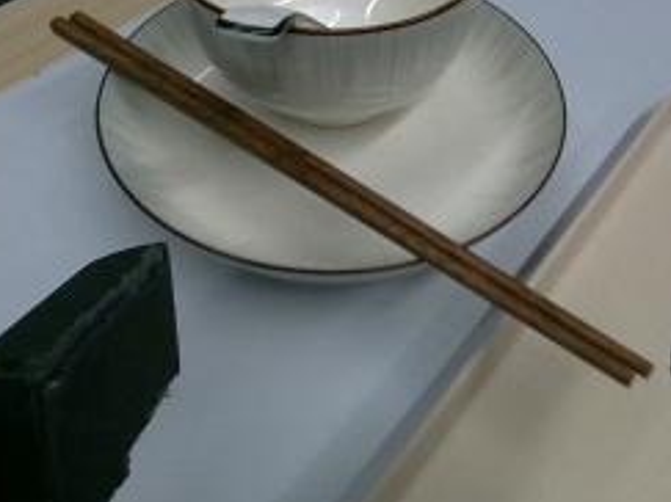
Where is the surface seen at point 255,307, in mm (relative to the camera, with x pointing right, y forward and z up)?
(-28, 217, -20)

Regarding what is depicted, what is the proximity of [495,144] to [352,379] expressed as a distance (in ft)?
0.379

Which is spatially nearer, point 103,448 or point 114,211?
point 103,448

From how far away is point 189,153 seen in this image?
9.69 inches

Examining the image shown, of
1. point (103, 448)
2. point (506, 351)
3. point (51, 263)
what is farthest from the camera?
point (51, 263)

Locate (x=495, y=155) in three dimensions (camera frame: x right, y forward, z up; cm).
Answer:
(6.6, 24.1, 3.9)

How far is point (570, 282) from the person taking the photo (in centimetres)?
21.7

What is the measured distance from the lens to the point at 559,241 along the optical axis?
0.218m

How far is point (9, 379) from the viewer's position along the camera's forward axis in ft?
0.206

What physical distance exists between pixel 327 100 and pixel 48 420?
0.166 m

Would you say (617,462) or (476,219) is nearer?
(617,462)

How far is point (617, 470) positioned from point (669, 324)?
2.34 inches

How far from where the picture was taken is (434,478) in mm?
180

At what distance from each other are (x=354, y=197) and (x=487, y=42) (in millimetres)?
127

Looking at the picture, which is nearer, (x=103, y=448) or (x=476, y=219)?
(x=103, y=448)

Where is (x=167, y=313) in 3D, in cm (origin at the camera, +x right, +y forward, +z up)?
(-2.5, 9.3, -0.9)

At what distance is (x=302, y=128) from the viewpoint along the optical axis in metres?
0.260

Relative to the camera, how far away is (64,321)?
0.073 metres

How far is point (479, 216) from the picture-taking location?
8.55 inches

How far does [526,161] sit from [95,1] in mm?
274

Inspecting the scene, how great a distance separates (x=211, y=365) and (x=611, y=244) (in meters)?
0.156

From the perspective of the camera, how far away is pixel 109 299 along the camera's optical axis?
79 millimetres

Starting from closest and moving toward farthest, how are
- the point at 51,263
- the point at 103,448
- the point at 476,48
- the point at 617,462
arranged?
the point at 103,448
the point at 617,462
the point at 51,263
the point at 476,48
